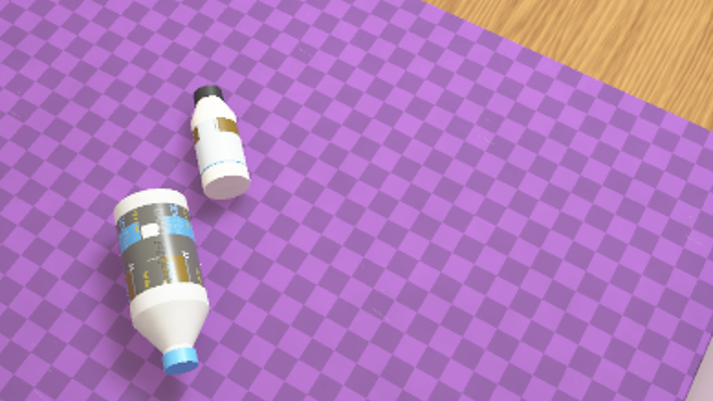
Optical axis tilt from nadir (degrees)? Approximately 28 deg.
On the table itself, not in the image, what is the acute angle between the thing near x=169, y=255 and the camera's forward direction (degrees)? Approximately 17 deg.
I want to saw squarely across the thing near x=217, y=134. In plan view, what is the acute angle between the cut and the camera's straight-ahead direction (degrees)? Approximately 76 deg.
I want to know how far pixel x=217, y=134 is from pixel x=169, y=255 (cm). Approximately 14.6 centimetres.
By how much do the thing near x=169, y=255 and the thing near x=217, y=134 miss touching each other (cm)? Approximately 2.2 centimetres.
